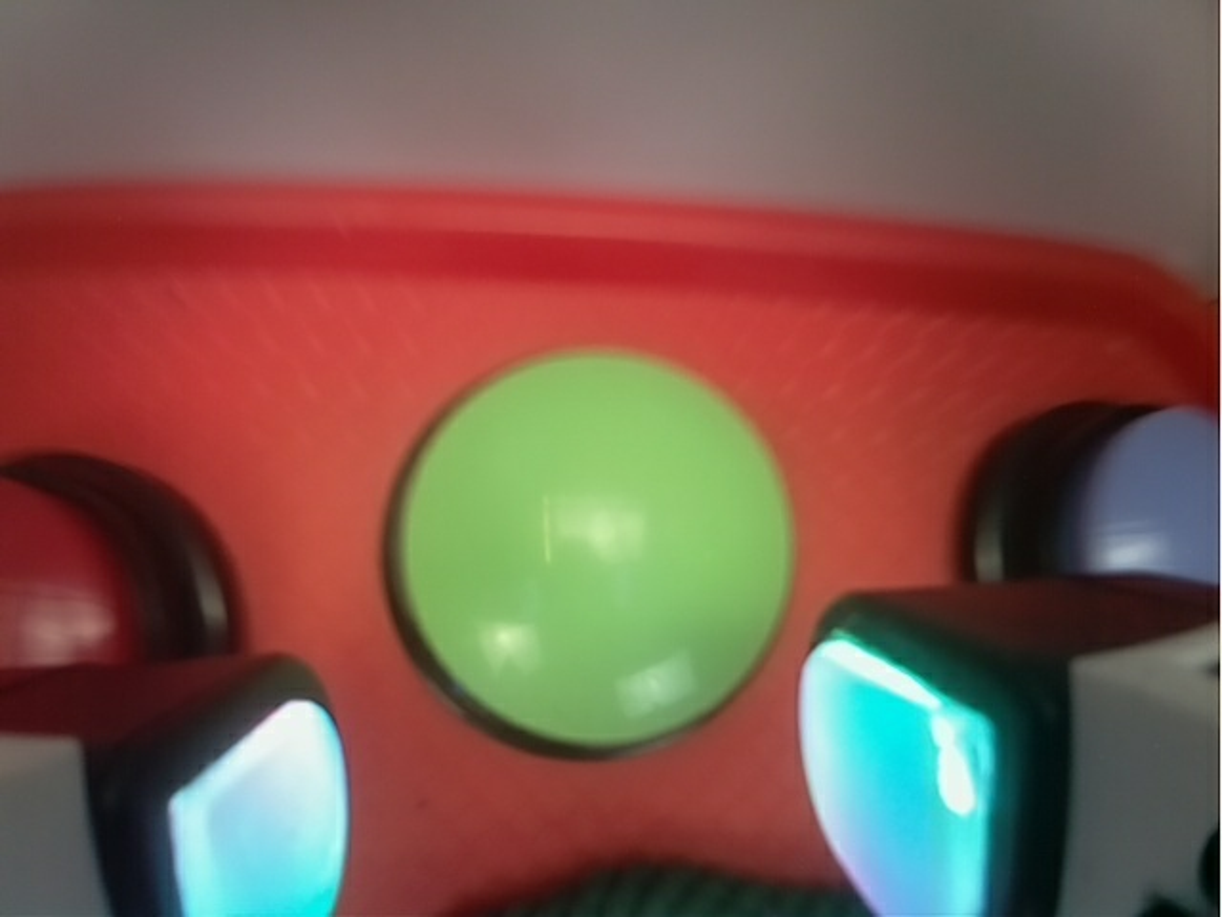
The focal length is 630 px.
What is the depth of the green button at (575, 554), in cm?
11.5
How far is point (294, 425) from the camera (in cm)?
14.6
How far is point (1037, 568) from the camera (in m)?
0.131
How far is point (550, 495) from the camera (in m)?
0.113
